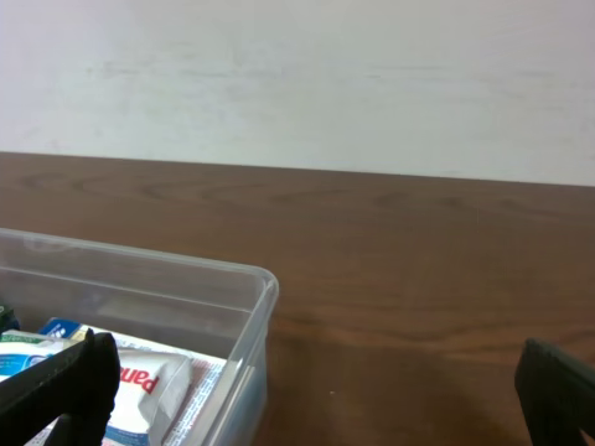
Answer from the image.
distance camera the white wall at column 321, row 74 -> 54.8 cm
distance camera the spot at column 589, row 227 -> 45.2 cm
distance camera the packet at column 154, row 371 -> 25.1 cm
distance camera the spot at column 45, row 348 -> 25.4 cm
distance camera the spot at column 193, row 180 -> 60.8 cm
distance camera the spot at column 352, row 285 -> 38.4 cm
